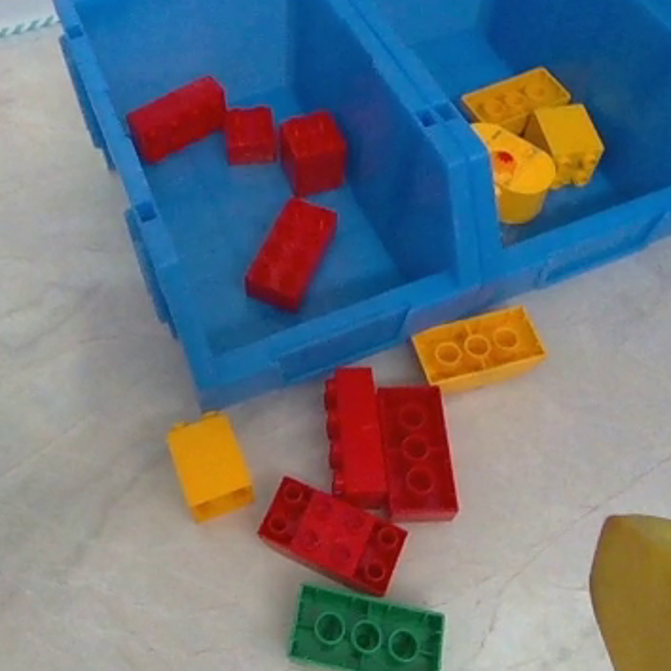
To shrink the gap between the flat green brick at <366, 637> and the yellow block at <211, 463>, which way in the picture should the flat green brick at <366, 637> be slid, right or left?
left
Suppose the wrist-camera picture is spun 180 degrees. Of the flat green brick at <366, 637> or the yellow block at <211, 463>, which ends up closer to the image's top?
the flat green brick
Sliding a ruler held flat across the picture from its bottom edge upward, which of the flat green brick at <366, 637> or the yellow block at <211, 463> does the ruler reach first?
the flat green brick
Stitching this image onto the right end of a panorama, would the orange plate at <480, 347> sit nearer the stitch line than the far edge?
no
Which way do you tap the yellow block at <211, 463>, right or left in this view, to close the gap between it and the flat green brick at <366, 637>?
right
